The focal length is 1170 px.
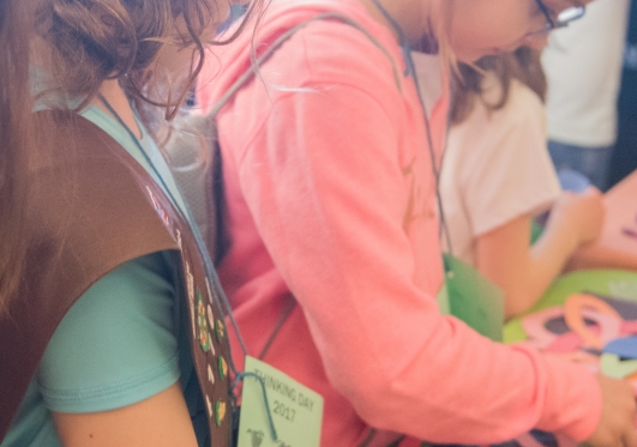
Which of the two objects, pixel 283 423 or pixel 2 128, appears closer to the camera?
pixel 2 128

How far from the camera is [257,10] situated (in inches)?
38.3

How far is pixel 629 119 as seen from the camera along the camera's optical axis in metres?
2.91

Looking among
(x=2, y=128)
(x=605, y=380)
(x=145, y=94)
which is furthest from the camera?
(x=605, y=380)

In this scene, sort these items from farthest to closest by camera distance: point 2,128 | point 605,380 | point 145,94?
1. point 605,380
2. point 145,94
3. point 2,128

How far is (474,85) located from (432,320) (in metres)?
0.43

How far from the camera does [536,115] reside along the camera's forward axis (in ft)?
5.29

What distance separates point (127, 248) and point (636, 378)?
0.77 meters

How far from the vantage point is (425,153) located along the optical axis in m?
1.20

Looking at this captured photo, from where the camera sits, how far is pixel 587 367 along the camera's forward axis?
125cm

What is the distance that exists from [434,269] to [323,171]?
26cm

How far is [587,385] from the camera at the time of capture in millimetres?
1142

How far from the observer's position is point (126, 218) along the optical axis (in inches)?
30.1

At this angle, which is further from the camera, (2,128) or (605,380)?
(605,380)

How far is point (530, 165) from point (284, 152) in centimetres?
62

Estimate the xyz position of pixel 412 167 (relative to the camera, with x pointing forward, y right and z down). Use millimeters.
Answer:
(1158, 91, -56)

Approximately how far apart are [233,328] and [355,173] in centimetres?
18

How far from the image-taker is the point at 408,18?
1.21 meters

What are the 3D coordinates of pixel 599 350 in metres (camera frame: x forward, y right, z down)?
(1.41, 0.33, 0.15)

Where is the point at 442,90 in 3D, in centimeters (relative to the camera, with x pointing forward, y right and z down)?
(127, 13, -14)

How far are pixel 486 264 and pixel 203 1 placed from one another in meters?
0.79

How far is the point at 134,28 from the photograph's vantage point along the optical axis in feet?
2.68
